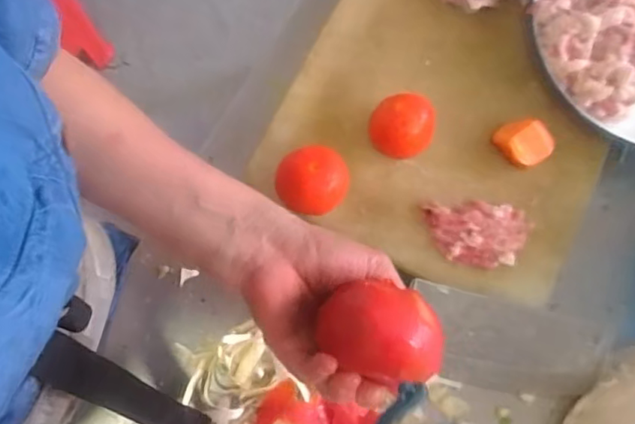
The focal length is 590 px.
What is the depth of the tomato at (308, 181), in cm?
52.7
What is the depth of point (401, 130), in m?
0.52
